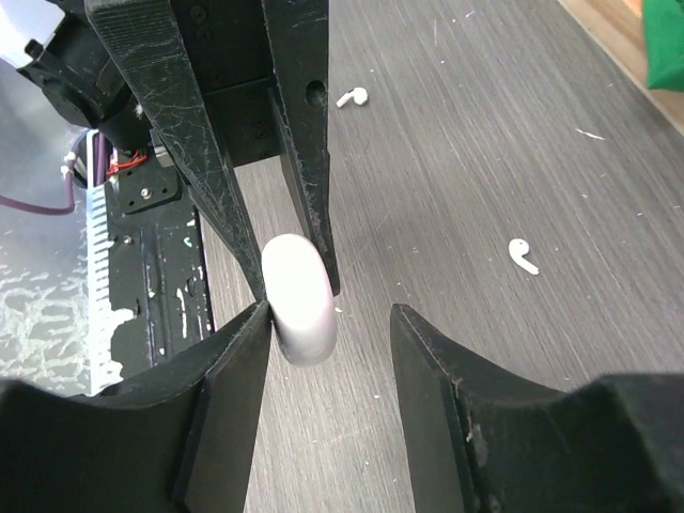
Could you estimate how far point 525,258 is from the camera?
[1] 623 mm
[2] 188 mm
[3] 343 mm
3
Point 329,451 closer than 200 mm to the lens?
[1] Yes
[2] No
2
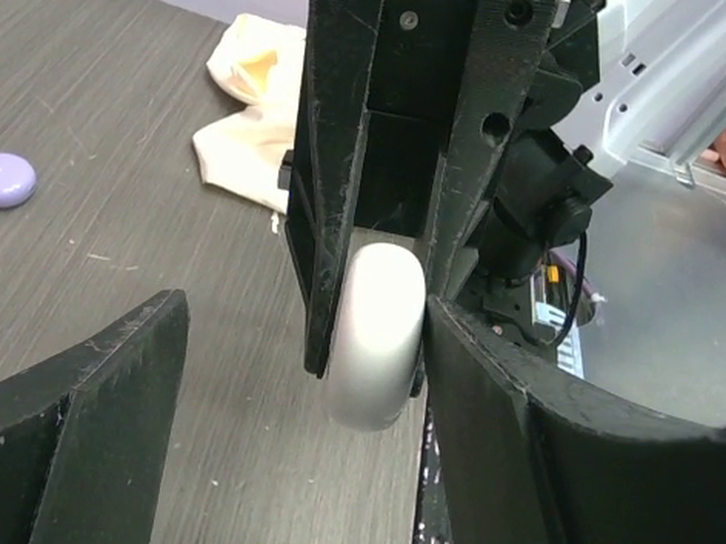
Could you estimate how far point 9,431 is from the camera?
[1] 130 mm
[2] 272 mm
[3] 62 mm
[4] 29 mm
3
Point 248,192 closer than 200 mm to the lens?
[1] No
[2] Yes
1
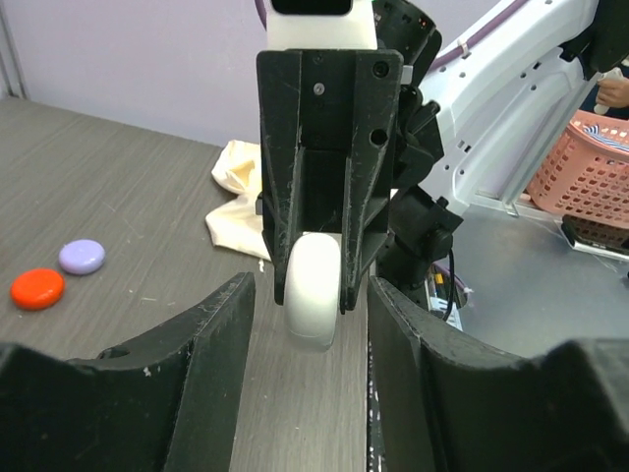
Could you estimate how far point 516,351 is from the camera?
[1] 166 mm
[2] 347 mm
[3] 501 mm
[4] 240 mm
3
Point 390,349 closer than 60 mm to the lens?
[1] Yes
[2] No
2
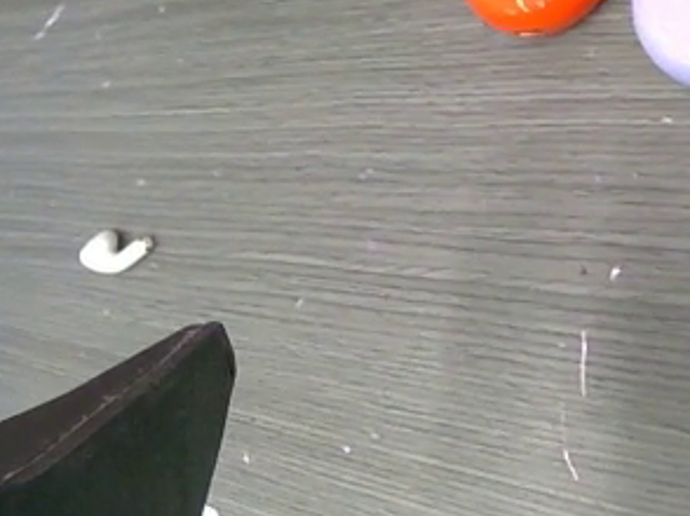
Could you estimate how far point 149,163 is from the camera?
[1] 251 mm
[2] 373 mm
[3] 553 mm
2
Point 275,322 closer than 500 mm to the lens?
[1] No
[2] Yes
2
